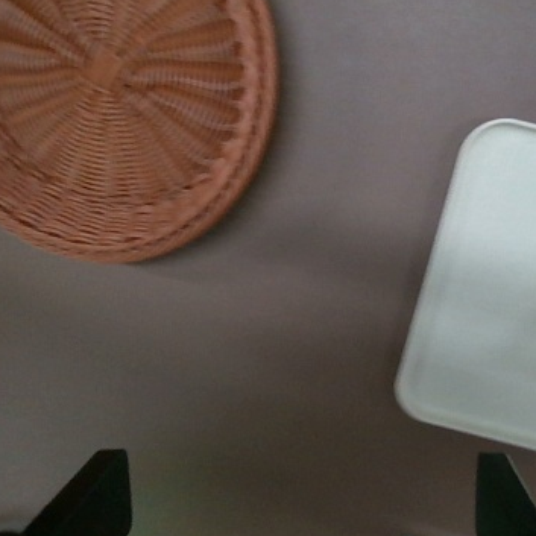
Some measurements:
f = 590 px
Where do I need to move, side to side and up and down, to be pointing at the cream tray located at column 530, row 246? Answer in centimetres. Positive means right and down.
[15.9, -1.8]

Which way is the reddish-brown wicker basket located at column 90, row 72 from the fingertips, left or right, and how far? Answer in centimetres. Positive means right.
-19.6

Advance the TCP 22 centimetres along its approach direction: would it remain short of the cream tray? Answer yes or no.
yes

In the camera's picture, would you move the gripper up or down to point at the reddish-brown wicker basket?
up

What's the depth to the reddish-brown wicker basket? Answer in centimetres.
47.0

